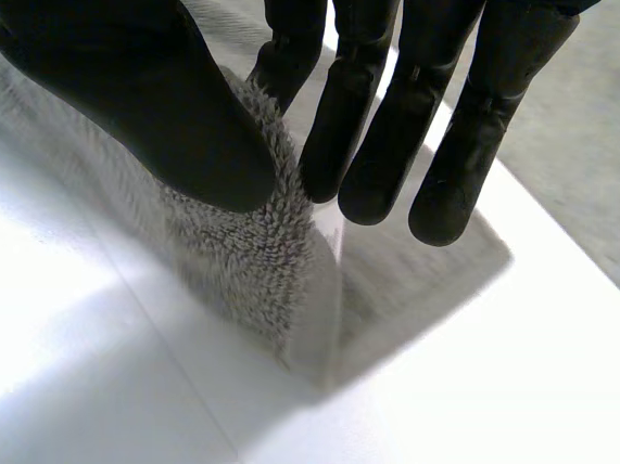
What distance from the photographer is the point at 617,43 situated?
483 millimetres

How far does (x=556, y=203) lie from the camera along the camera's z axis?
562mm

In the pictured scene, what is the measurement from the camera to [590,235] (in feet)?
1.802

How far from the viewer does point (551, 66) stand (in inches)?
20.69

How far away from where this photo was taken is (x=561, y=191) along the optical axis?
55.5cm

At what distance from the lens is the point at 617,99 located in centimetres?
49.6

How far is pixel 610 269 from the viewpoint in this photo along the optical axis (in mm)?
545

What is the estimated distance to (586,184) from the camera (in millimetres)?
537
